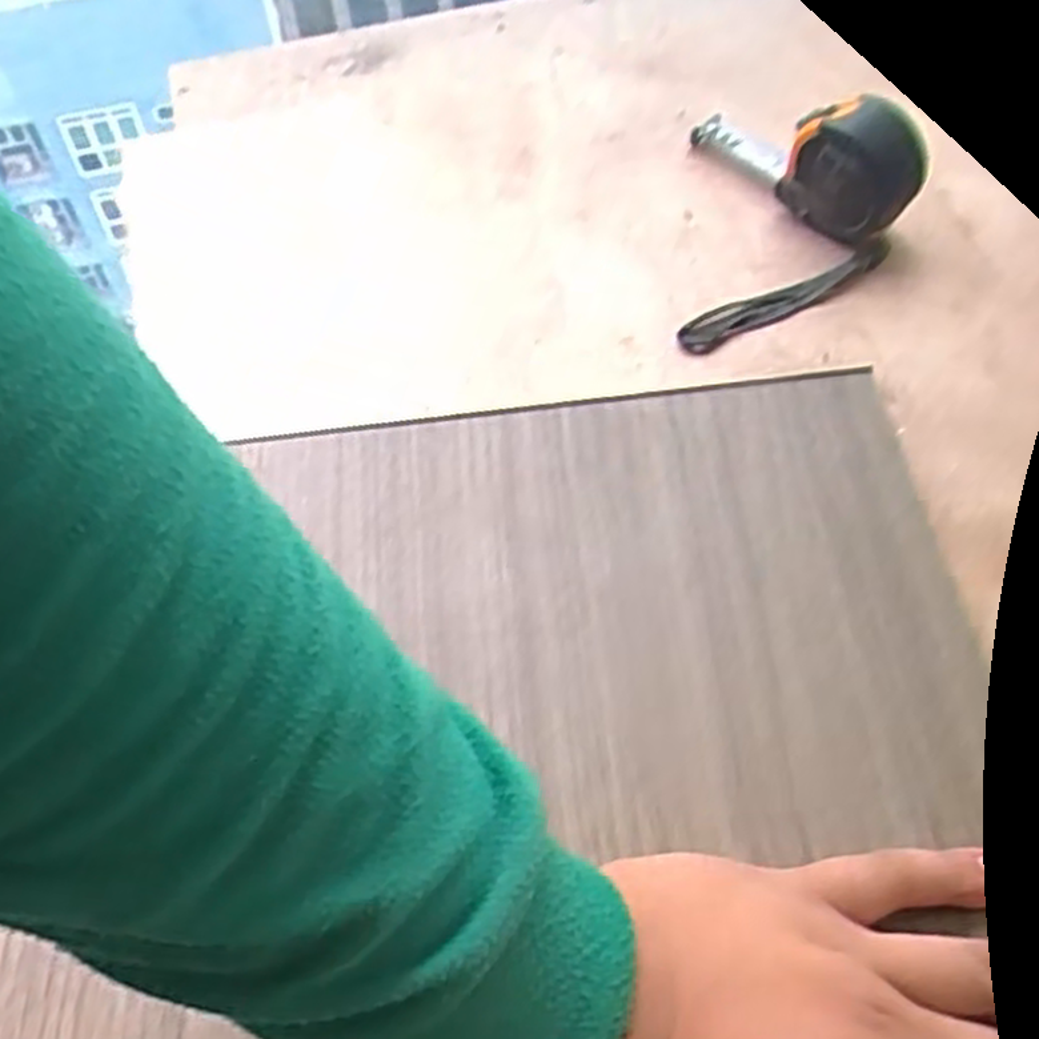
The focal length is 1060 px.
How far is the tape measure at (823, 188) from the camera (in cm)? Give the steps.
Opposite edges: (712, 115), (712, 351)
Actual size ≈ 11.0 cm
Apparent size = 351 - 115 = 236 px
Depth = focal length × actual size / apparent size = 1060 × 11.0 / 236 = 49.4 cm
